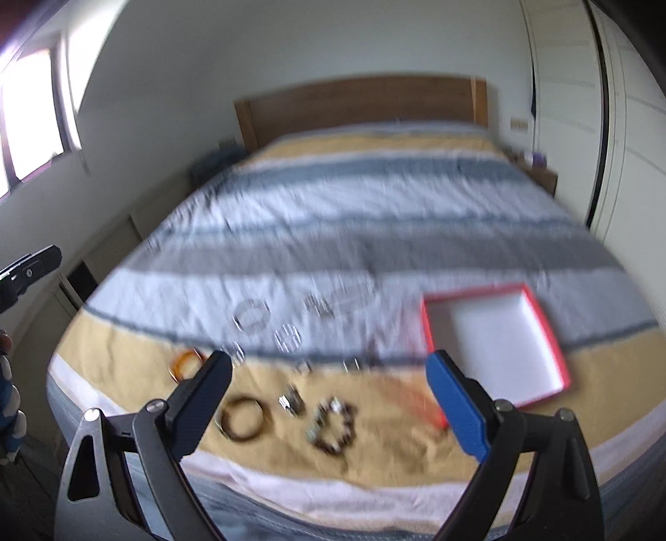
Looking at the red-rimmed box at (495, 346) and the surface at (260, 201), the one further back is the surface at (260, 201).
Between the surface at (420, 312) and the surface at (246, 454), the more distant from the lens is the surface at (420, 312).
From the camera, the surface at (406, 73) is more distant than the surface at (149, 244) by fifty-three centimetres.
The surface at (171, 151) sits one hundred fifty-one centimetres from the camera.
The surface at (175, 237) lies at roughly eighty-one centimetres from the camera.
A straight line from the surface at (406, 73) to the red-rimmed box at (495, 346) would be one hundred seventy-eight centimetres long.
